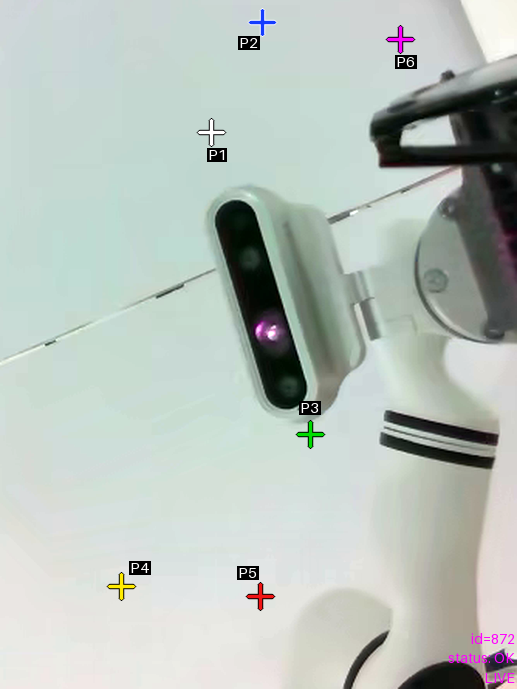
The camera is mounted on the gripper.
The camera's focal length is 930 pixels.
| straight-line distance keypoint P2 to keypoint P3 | 36.1 centimetres. |
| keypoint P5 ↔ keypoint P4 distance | 11.6 centimetres. |
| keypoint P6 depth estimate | 82.0 centimetres. |
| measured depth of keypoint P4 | 79.2 centimetres. |
